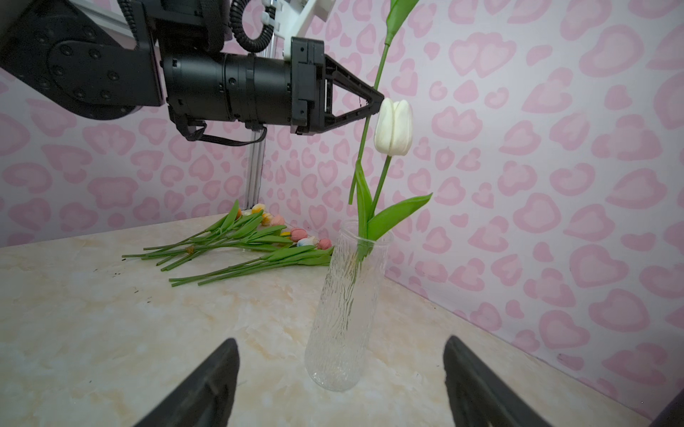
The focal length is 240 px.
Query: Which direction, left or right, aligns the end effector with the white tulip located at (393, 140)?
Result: Right
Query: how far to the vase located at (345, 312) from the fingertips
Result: 19.9 cm
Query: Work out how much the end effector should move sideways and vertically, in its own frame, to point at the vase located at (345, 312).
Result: Right by 0.9 cm; down by 13.8 cm
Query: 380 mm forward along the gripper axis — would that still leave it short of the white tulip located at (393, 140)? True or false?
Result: False
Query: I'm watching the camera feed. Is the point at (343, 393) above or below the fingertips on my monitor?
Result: Below
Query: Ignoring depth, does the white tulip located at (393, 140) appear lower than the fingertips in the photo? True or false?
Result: False
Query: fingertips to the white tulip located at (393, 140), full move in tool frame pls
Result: Right by 4.9 cm; up by 4.8 cm; forward by 15.2 cm
